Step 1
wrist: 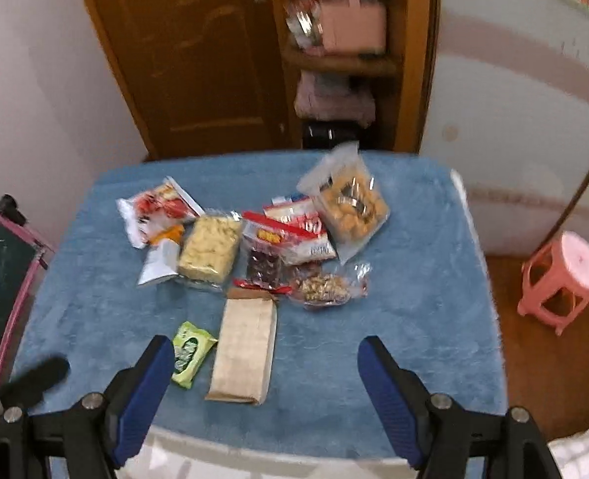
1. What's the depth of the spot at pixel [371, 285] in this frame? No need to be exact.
34 cm
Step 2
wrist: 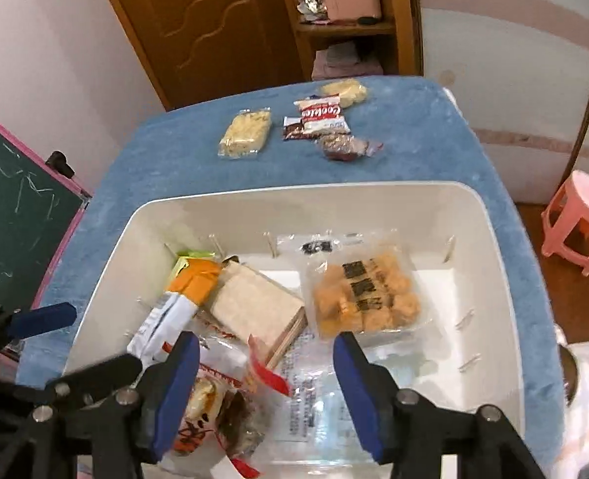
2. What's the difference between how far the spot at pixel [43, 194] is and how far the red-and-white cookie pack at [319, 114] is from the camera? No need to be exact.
19 cm
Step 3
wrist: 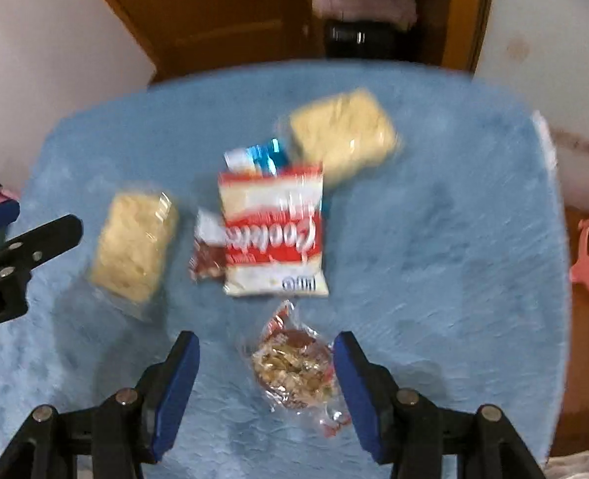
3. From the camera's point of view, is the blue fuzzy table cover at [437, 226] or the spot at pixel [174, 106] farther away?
the spot at pixel [174, 106]
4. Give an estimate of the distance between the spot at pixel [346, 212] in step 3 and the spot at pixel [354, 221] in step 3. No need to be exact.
1 cm
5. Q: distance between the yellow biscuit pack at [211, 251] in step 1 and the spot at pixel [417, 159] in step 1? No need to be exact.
36 cm
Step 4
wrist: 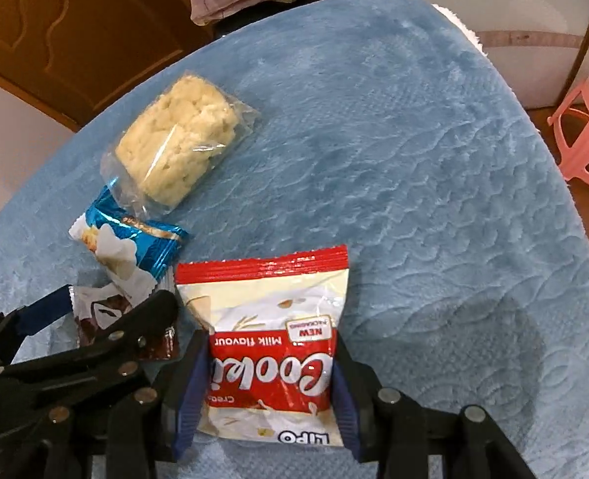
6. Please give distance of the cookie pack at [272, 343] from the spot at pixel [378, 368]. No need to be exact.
5 cm
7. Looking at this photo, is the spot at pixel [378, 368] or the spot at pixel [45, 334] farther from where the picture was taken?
the spot at pixel [45, 334]
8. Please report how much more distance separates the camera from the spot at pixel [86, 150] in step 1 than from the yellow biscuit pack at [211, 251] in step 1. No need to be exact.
73 cm
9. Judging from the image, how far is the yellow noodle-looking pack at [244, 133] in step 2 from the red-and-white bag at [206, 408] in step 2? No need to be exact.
37 cm
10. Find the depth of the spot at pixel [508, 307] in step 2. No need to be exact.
14 cm
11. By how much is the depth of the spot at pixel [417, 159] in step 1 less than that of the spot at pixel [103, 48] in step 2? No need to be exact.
55 cm
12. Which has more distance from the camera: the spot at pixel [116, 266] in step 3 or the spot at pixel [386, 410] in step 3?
the spot at pixel [116, 266] in step 3
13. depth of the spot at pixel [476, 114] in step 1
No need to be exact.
64 cm
